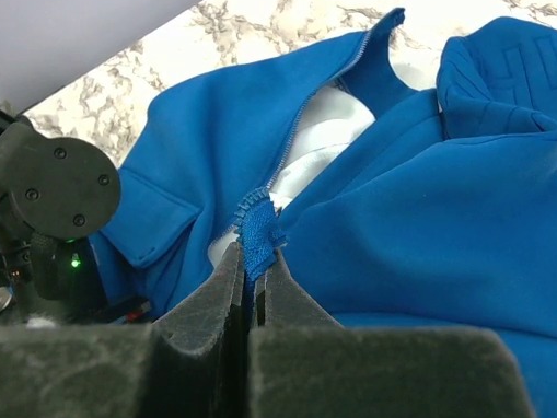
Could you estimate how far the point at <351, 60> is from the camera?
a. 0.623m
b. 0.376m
b. 0.376m
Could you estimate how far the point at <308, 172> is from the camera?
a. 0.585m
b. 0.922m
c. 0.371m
c. 0.371m
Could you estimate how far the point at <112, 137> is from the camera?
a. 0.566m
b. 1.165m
a. 0.566m
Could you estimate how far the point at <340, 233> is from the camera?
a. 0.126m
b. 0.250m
b. 0.250m
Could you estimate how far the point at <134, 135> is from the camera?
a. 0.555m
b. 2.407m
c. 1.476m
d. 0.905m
a. 0.555m
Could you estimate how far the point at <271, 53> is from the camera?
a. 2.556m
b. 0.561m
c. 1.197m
b. 0.561m
